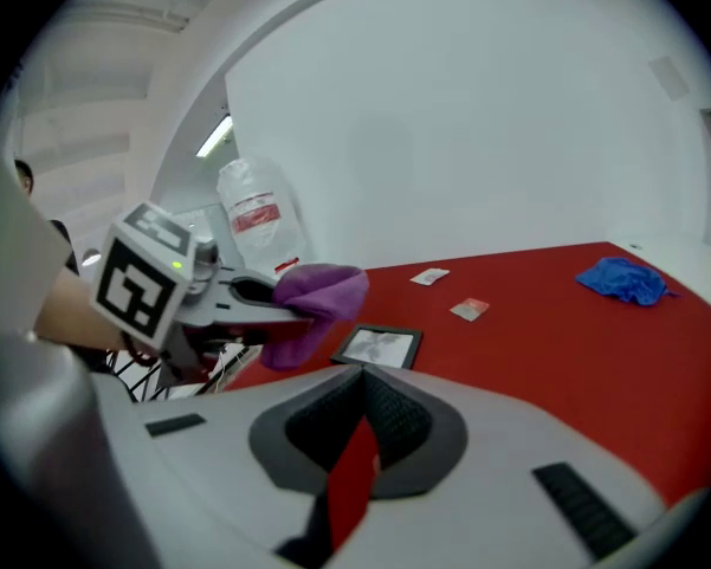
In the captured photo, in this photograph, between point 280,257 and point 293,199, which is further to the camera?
point 293,199

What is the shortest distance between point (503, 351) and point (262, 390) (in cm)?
33.3

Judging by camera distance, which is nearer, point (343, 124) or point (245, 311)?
point (245, 311)

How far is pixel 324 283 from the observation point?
187 mm

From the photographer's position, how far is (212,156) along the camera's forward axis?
2458 mm

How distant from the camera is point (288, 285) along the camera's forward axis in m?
0.18

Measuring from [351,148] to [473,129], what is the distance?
1.426 ft

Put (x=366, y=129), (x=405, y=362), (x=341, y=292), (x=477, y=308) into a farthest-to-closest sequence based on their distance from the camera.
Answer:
(x=366, y=129) > (x=477, y=308) > (x=405, y=362) > (x=341, y=292)

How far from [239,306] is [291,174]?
2.565 feet

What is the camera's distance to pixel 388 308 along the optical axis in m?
0.46

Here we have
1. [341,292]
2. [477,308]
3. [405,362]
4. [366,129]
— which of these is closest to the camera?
[341,292]

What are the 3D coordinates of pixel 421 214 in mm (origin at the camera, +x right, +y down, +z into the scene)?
(239, -252, 595)

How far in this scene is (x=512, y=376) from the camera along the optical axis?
191mm

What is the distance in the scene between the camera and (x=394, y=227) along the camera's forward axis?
653 millimetres

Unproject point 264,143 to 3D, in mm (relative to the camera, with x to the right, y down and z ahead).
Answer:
(-443, -672, 666)

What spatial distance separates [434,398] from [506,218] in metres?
0.70

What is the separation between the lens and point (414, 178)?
0.55 metres

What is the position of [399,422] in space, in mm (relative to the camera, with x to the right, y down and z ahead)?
(20, 66, 72)

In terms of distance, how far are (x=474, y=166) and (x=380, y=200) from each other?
35.5 cm

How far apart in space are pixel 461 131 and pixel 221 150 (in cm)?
396.6

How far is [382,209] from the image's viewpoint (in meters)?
0.64

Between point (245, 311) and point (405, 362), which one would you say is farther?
point (405, 362)

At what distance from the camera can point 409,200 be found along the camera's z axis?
0.59 m
